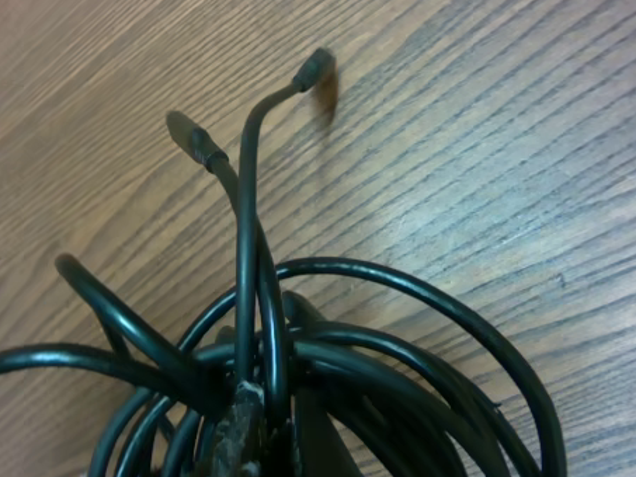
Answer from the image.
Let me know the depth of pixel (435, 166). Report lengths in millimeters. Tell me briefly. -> Somewhere near 194 mm.
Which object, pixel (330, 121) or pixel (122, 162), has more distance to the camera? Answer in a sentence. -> Pixel (122, 162) is deeper.
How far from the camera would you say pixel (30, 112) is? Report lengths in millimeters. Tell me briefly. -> Around 281 mm.
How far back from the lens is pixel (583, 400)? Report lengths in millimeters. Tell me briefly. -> Depth: 166 mm.
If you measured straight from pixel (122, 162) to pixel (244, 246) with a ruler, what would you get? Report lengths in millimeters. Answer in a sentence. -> The distance is about 183 mm.
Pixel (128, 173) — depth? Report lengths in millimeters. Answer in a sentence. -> I'd estimate 247 mm.
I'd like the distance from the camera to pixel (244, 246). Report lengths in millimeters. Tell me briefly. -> 99 mm, roughly.
